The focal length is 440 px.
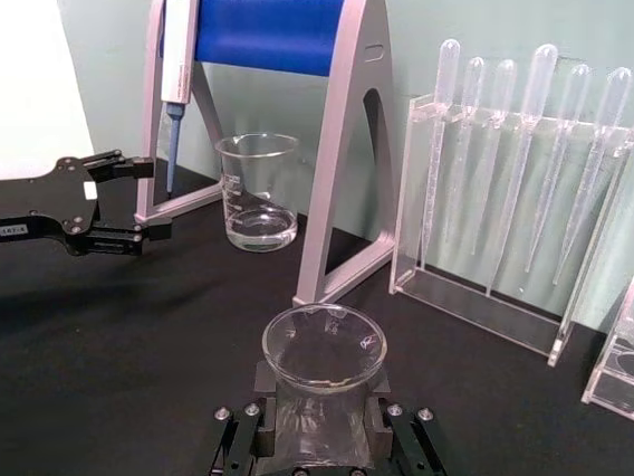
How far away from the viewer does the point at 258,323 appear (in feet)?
1.294

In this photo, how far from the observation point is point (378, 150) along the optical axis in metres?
0.427

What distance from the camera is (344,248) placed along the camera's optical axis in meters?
0.519

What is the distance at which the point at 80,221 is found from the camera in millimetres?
312

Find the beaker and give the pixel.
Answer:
[259, 190]

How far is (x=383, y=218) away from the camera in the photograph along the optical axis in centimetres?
48.7

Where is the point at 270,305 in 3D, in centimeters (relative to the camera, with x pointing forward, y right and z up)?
(41.8, -4.4, -6.4)

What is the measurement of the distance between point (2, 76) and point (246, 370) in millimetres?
862

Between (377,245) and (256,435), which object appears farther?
(377,245)

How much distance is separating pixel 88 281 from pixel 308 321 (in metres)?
0.367

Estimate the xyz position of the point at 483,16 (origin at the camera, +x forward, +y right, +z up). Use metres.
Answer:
(0.363, 0.137, 0.182)

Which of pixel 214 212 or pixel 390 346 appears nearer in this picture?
pixel 390 346

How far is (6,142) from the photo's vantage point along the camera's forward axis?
34.75 inches

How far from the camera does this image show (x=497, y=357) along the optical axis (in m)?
0.361

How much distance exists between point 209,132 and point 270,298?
29.4 centimetres

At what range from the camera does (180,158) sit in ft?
2.473

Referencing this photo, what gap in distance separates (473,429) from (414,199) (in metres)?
0.195

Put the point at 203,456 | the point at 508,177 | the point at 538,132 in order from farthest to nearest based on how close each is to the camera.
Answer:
the point at 508,177 > the point at 538,132 > the point at 203,456
